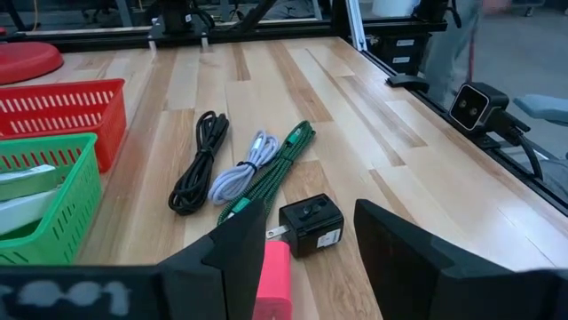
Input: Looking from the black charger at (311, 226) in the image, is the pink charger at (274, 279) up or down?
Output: down
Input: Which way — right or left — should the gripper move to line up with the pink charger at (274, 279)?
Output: left
